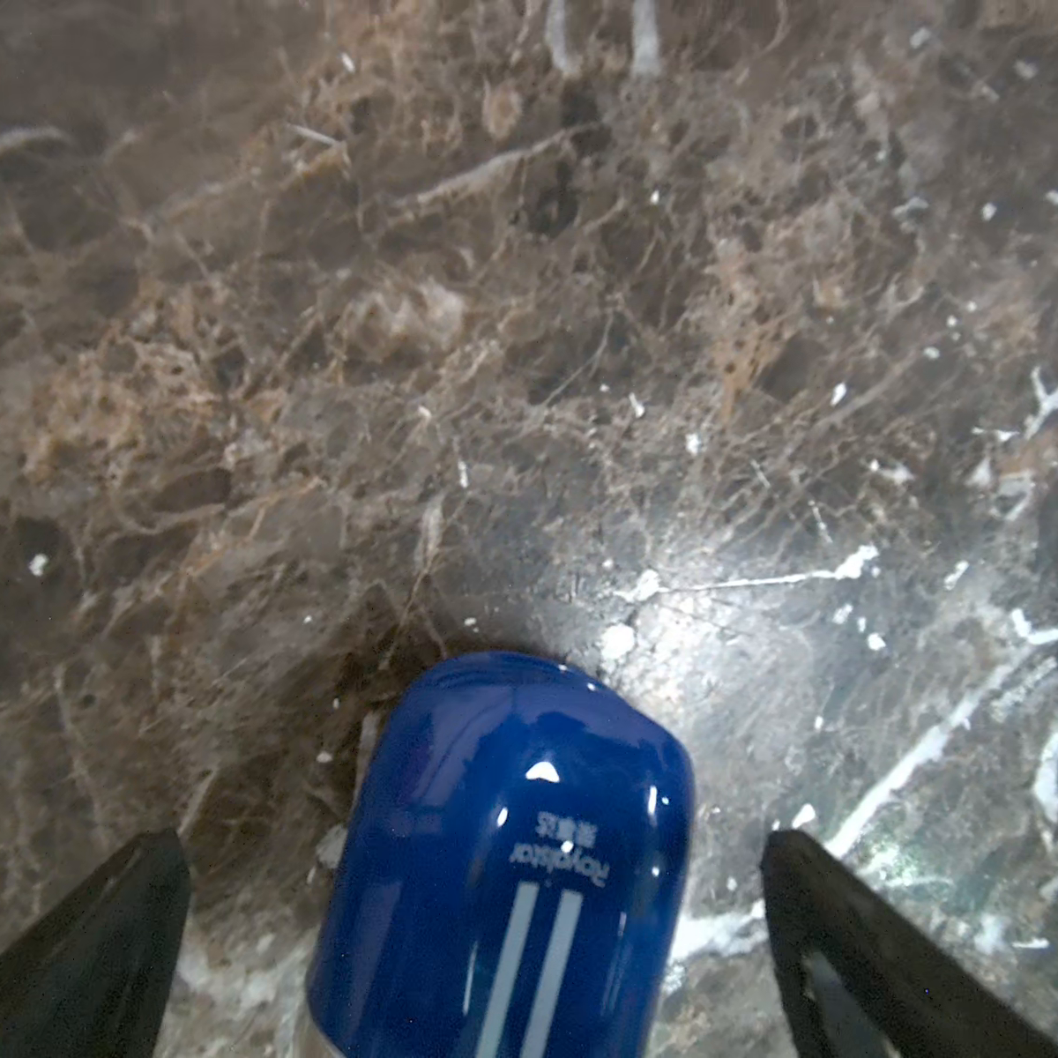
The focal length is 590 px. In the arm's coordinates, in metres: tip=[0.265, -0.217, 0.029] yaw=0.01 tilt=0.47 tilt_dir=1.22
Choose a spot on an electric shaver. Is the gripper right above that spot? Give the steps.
Electric shaver: pixel (508, 862)
Going straight down, the gripper lands at: (469, 861)
Gap right in the picture ≈ 0.004 m
Gap up in the picture ≈ 0.005 m
Picture right, in the arm's axes = (cos(yaw), sin(yaw)) = (cos(0.01), sin(0.01)) = (1.000, 0.010)
Picture up, in the arm's axes = (-sin(yaw), cos(yaw)) = (-0.010, 1.000)
Move = gap right · picture right + gap up · picture up = 0.004 · (1.000, 0.010) + 0.005 · (-0.010, 1.000) = (0.004, 0.005) m
Target = tip + move = (0.265, -0.217) + (0.004, 0.005) = (0.269, -0.212) m
Distance to move = √(0.004² + 0.005²) = 0.006 m
Lined up (within 0.02 m)? 0.006 < 0.02, so yes
